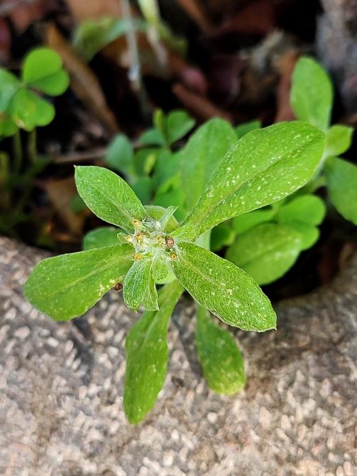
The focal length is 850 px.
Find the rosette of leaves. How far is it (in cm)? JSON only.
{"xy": [178, 258], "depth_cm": 21.6}
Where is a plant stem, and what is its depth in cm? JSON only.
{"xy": [17, 151], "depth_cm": 30.7}
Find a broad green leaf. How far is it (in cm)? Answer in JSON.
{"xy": [148, 355], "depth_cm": 22.9}
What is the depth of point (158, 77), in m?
0.333
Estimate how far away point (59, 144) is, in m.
0.331
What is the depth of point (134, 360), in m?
0.230
